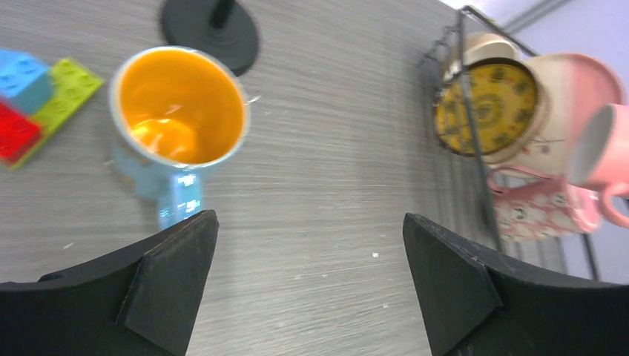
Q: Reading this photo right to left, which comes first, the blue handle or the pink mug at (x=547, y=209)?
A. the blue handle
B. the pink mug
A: B. the pink mug
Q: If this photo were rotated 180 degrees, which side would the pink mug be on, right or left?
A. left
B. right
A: A. left
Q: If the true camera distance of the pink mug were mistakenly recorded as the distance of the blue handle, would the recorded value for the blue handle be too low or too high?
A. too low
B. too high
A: B. too high
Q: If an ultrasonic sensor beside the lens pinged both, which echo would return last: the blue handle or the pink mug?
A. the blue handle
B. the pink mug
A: B. the pink mug
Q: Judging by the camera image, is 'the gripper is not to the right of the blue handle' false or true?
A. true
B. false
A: B. false
